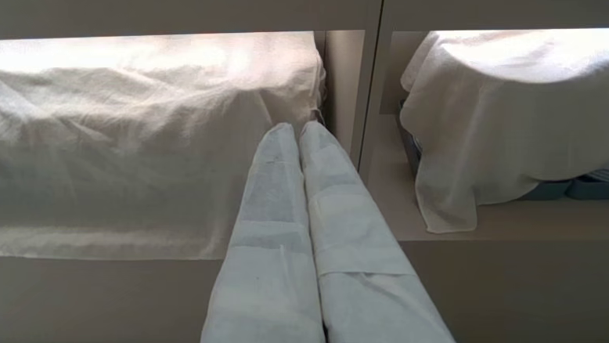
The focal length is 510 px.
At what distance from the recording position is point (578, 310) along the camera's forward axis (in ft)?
3.502

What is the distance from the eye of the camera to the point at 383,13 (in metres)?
0.583

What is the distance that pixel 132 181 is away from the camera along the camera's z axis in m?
0.833

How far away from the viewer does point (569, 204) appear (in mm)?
951

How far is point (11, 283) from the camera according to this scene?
901 millimetres

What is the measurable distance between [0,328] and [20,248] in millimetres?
317

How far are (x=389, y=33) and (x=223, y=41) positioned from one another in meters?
0.379

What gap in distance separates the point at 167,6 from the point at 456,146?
0.537 meters

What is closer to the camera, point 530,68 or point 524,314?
point 530,68

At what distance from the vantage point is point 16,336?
1041 mm

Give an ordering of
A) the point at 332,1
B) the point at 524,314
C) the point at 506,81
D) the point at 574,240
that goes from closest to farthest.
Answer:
the point at 332,1 < the point at 506,81 < the point at 574,240 < the point at 524,314

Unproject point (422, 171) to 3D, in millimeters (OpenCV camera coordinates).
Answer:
(207, -2, 929)

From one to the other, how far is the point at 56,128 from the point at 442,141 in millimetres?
654

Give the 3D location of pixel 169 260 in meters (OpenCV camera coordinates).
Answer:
(-0.235, 0.153, 0.863)

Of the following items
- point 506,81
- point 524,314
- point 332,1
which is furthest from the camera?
point 524,314

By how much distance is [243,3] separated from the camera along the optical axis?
55.3 centimetres

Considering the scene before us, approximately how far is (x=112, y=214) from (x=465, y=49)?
2.119 ft

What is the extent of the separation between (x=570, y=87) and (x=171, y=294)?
76.2 centimetres

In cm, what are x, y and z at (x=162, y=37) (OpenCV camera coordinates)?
(-25.3, -23.8, 87.9)

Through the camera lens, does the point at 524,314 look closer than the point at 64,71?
No

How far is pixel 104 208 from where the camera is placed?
0.849 m

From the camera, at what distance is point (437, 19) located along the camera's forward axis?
1.937 ft
